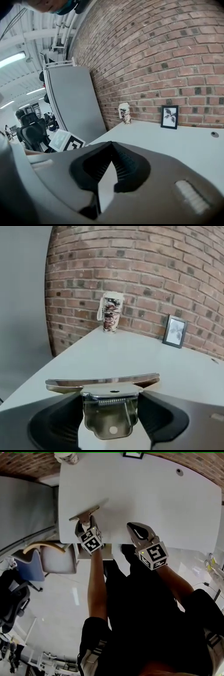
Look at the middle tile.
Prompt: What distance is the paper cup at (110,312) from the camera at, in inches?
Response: About 14.9in

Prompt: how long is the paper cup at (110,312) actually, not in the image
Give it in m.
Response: About 0.174m

